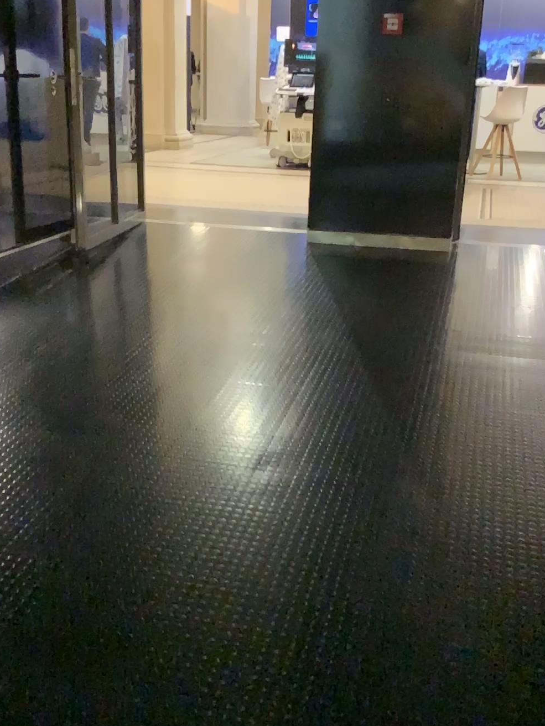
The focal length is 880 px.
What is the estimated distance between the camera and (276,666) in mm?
2174

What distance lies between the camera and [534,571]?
101 inches

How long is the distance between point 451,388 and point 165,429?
4.08 ft

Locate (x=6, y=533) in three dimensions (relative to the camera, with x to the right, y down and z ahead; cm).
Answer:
(-81, 52, 269)

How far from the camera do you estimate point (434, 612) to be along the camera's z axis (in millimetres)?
2376

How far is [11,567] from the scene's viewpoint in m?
2.53

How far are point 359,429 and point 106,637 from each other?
1.44 metres

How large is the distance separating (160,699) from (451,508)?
3.99 ft

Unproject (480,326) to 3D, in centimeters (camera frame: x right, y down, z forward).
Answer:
(106, -19, 451)

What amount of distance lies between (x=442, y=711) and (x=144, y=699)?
69cm

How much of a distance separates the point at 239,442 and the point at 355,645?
1175mm

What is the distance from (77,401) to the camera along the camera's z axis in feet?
11.8

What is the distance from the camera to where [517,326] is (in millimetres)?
4518

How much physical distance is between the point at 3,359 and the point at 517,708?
9.13 ft

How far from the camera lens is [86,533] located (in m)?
2.70

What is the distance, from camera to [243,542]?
106 inches

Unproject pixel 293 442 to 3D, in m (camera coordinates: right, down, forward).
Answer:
(0.08, 0.30, 3.30)

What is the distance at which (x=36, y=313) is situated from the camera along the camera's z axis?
4.59m
